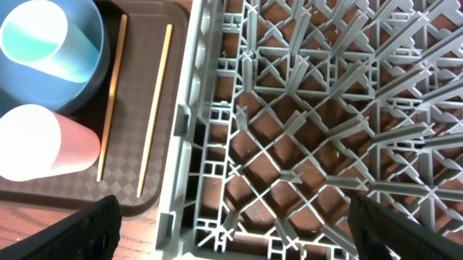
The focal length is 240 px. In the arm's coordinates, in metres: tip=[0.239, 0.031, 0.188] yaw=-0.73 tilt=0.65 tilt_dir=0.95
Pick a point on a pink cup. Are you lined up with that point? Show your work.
Pink cup: at (48, 144)
Going straight down, the gripper lands at: (244, 192)
Gap right in the picture ≈ -0.188 m
Gap up in the picture ≈ 0.047 m
Picture right, in the arm's axes = (cos(yaw), sin(yaw)) = (cos(-0.73), sin(-0.73)) = (0.745, -0.667)
Picture up, in the arm's axes = (-sin(yaw), cos(yaw)) = (0.667, 0.745)
Move = gap right * picture right + gap up * picture up = -0.188 * (0.745, -0.667) + 0.047 * (0.667, 0.745) = (-0.109, 0.160) m
Goal = tip + move = (0.239, 0.031) + (-0.109, 0.160) = (0.130, 0.191) m
Distance to move = sqrt((-0.109)^2 + 0.160^2) = 0.194 m
Lined up (within 0.02 m)? 0.194 >= 0.02, so no
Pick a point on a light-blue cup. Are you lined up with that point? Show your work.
Light-blue cup: at (45, 44)
Going straight down, the gripper lands at: (244, 192)
Gap right in the picture ≈ -0.237 m
Gap up in the picture ≈ 0.175 m
Picture right, in the arm's axes = (cos(yaw), sin(yaw)) = (cos(-0.73), sin(-0.73)) = (0.745, -0.667)
Picture up, in the arm's axes = (-sin(yaw), cos(yaw)) = (0.667, 0.745)
Move = gap right * picture right + gap up * picture up = -0.237 * (0.745, -0.667) + 0.175 * (0.667, 0.745) = (-0.060, 0.288) m
Goal = tip + move = (0.239, 0.031) + (-0.060, 0.288) = (0.179, 0.319) m
Distance to move = sqrt((-0.060)^2 + 0.288^2) = 0.294 m
Lined up (within 0.02 m)? 0.294 >= 0.02, so no
